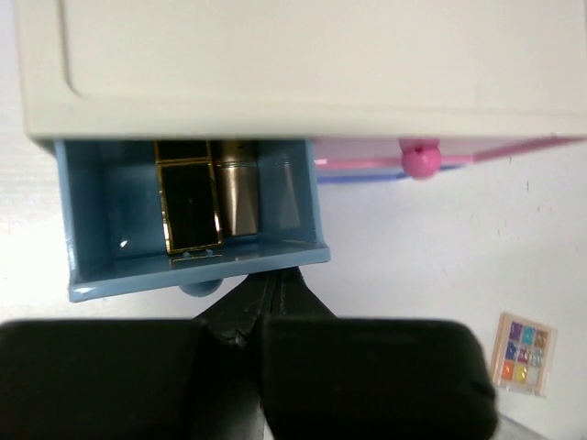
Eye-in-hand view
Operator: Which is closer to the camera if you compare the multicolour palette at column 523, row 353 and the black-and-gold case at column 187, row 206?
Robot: the black-and-gold case
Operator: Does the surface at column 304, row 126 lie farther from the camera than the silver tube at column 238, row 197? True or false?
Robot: false
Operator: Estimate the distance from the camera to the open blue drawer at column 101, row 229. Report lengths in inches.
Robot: 5.0in
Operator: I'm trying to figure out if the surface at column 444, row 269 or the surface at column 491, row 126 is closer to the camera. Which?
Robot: the surface at column 491, row 126
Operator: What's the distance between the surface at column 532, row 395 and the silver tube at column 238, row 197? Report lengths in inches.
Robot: 15.7in
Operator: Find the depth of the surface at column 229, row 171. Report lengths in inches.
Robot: 5.7in
